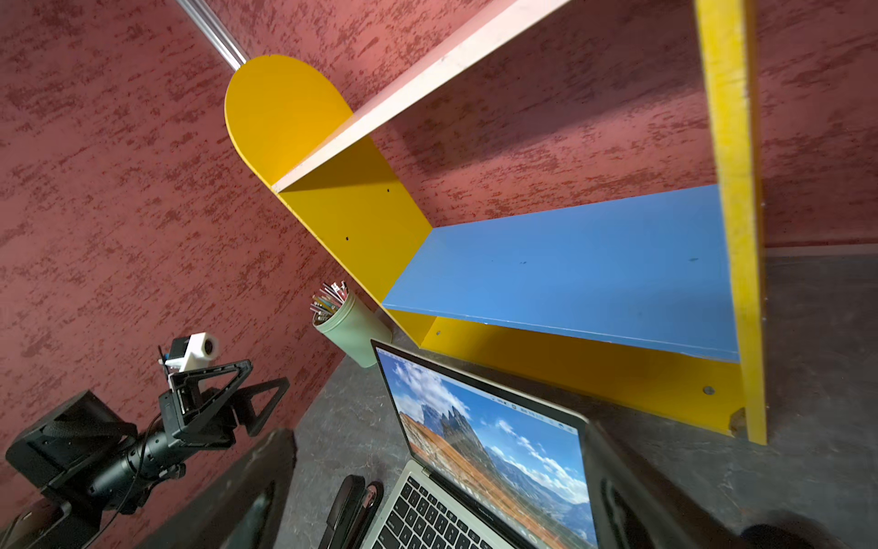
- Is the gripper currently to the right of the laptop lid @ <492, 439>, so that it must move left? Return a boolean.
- False
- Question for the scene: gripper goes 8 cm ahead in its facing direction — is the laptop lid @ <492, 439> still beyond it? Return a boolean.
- True
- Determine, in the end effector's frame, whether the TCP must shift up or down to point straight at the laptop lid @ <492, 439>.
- Down
